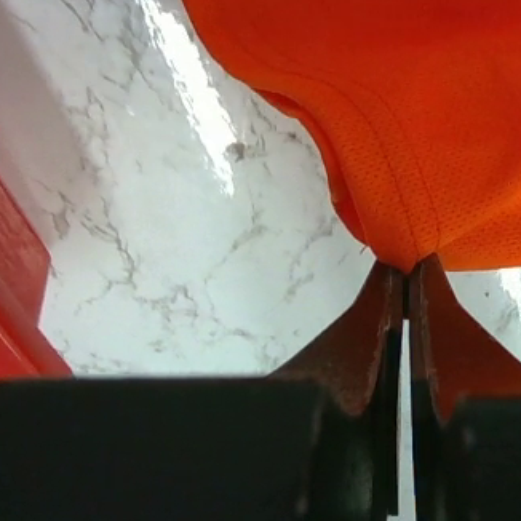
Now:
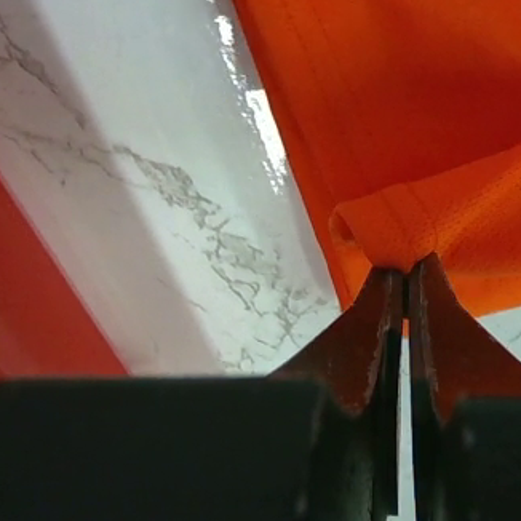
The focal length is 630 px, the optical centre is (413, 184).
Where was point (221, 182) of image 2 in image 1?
out of view
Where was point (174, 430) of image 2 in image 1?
on the gripper
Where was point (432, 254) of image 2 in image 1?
on the gripper
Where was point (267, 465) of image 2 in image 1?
on the gripper
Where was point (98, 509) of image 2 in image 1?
on the gripper
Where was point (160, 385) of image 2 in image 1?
on the gripper
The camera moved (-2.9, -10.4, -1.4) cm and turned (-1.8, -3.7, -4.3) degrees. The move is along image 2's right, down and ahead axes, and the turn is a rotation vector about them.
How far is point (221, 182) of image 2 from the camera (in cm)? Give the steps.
In image 1: out of view, so can't triangulate
Estimated depth ≈ 18.5 cm
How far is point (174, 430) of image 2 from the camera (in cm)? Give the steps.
In image 1: it moves with the camera, so can't triangulate
Estimated depth ≈ 3.2 cm
